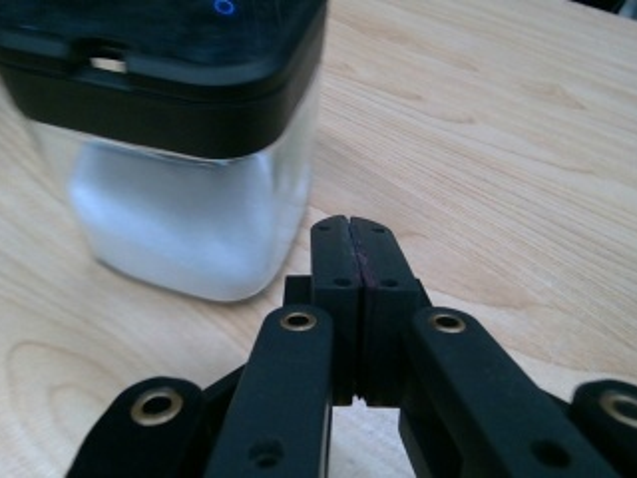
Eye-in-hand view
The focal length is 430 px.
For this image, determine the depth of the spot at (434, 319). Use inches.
3 in
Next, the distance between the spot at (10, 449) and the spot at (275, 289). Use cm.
9 cm
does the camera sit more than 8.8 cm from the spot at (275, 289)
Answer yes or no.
yes
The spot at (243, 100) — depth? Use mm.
88 mm
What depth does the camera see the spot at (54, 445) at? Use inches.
5 in
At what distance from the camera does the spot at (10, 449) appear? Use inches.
5 in
